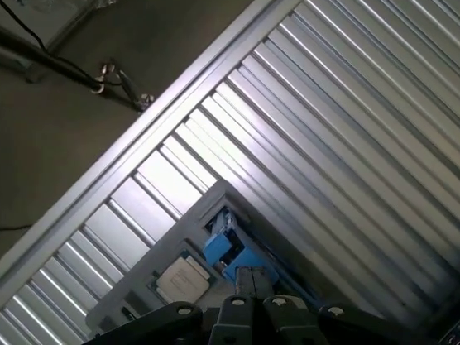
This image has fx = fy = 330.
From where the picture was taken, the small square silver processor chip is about 32 centimeters away.
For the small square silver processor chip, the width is 5 centimeters.
